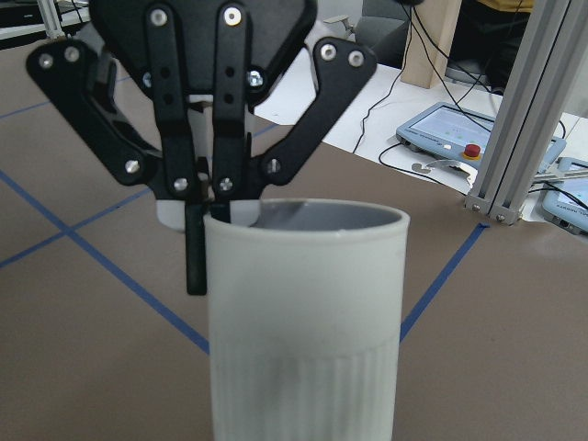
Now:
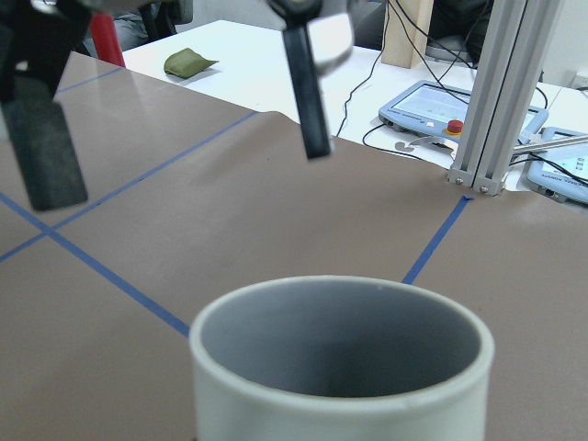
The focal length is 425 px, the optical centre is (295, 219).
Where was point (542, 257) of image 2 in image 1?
[556, 291]
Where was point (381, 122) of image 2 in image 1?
[398, 141]
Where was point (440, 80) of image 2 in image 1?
[458, 103]
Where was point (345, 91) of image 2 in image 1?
[364, 107]
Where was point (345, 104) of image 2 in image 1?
[363, 120]
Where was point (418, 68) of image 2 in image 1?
[437, 89]
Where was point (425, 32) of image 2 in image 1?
[446, 54]
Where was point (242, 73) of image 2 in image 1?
hidden
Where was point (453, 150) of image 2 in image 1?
[469, 174]
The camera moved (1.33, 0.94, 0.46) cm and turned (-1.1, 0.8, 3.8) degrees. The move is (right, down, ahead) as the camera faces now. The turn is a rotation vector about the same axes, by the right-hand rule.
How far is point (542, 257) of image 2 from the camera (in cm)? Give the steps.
Match in image 1: (556, 291)
Lens distortion: small
With the camera's turn undone = (556, 291) rotated by (1.1, -0.8, -3.8) degrees = (551, 265)
Parallax in x = 551 − 542 = 9 px, too small to triangulate
Estimated depth ≈ 46.9 cm
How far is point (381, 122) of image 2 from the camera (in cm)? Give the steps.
Match in image 1: (398, 141)
Lens distortion: small
With the camera's turn undone = (398, 141) rotated by (1.1, -0.8, -3.8) degrees = (386, 126)
Parallax in x = 386 − 381 = 5 px, too small to triangulate
Estimated depth ≈ 94.8 cm
